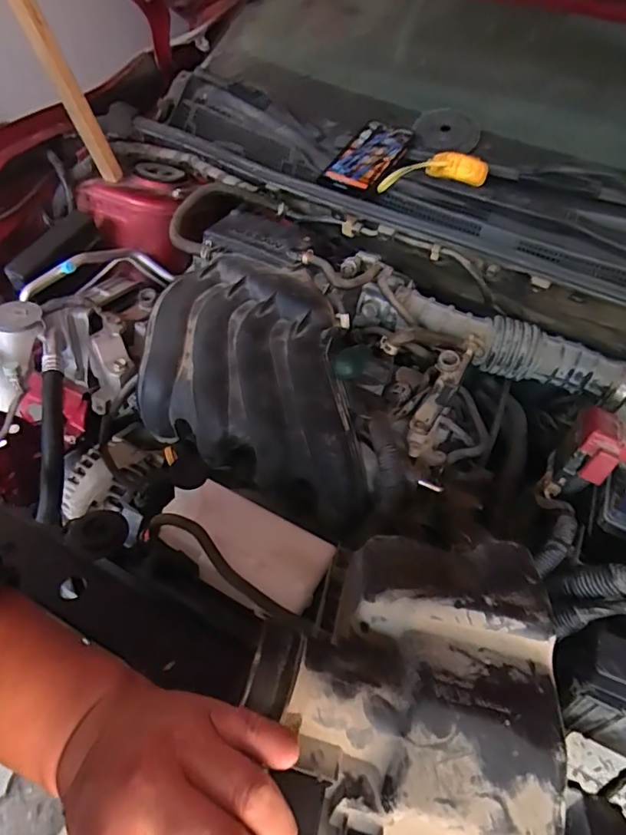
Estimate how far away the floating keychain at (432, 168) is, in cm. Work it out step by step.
Opposite edges: (379, 182), (487, 175)
Physical size across the line of sight: about 14.7 cm
Apparent size = sqrt((487 - 379)^2 + (182 - 175)^2) = 108 px
Focal length: about 520 px
Depth = focal length * physical size / apparent size = 520 * 14.7 / 108 = 70.8 cm
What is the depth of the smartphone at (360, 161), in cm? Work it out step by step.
Opposite edges: (319, 178), (412, 132)
Physical size across the line of sight: about 14.9 cm
Apparent size = sqrt((412 - 319)^2 + (178 - 132)^2) = 104 px
Depth = focal length * physical size / apparent size = 520 * 14.9 / 104 = 74.5 cm
